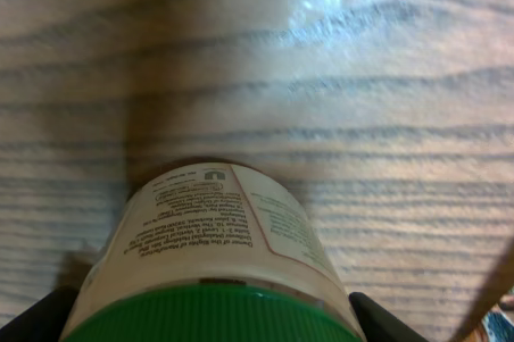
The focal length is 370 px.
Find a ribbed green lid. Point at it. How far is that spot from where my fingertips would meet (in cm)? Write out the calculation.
Where the fingertips would meet: at (212, 310), depth ≈ 9.5 cm
Ribbed green lid: at (196, 333), depth ≈ 5.7 cm
Forward = object depth - fingertip depth = 5.7 - 9.5 = -3.8 cm
Right of the fingertips ≈ -0.2 cm
Down from the fingertips ≈ -1.0 cm
Distance = sqrt(forward^2 + right^2 + down^2) = sqrt((-3.8)^2 + (-0.2)^2 + (-1.0)^2) = 3.9 cm
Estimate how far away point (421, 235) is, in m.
0.13
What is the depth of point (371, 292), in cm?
13.7
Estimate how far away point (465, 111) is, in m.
0.11
